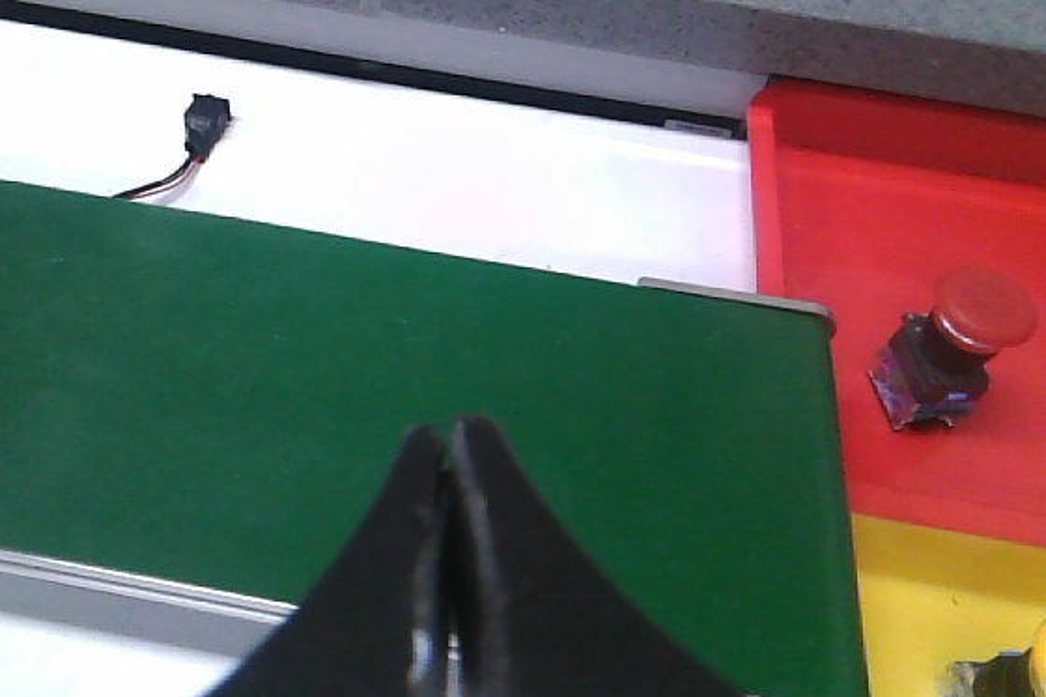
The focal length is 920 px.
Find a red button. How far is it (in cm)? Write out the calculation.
Location: (985, 311)
Endpoints: (985, 268), (985, 352)
Size in the image = 352 - 268 = 84 px
Physical size ~ 3.6 cm
Distance from the camera = focal length * physical size / size in the image = 920 * 3.6 / 84 = 39.4 cm
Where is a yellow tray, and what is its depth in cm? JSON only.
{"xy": [947, 597], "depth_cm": 36.6}
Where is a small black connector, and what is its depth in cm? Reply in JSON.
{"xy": [210, 114], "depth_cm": 50.6}
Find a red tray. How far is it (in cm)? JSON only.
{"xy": [882, 191], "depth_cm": 51.1}
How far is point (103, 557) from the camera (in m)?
0.29
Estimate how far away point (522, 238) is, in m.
0.48
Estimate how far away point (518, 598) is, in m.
0.07
